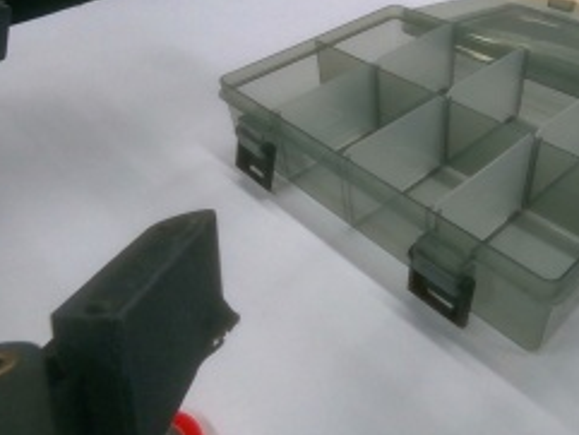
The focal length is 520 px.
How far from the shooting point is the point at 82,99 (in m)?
0.363

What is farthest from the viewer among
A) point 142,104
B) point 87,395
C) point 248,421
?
point 142,104

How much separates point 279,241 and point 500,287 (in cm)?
10.5

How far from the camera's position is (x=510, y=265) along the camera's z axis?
154 millimetres

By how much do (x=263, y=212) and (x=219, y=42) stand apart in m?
0.204

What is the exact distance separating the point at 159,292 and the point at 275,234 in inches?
6.67

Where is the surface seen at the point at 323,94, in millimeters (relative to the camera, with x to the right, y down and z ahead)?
(17, -60, 254)

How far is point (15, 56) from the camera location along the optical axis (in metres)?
0.424

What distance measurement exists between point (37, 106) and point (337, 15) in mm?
227

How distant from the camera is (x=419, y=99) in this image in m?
0.247

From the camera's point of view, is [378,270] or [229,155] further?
[229,155]

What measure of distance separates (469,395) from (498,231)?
0.253 ft

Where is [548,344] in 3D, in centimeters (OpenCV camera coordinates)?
(9.4, 4.6, 17.9)

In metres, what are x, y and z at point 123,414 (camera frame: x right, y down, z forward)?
(-0.020, 0.024, 0.068)

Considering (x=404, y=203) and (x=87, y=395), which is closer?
(x=87, y=395)

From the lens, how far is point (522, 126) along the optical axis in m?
0.271

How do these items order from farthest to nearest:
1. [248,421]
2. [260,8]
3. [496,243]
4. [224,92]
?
1. [260,8]
2. [224,92]
3. [496,243]
4. [248,421]

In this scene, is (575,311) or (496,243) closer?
(575,311)

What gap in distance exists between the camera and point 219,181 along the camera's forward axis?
0.913ft

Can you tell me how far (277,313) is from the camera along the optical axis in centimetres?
21.0

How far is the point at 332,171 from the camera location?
0.219 metres

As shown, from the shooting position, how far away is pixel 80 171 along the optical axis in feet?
0.994

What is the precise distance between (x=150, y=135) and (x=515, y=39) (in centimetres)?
25.3
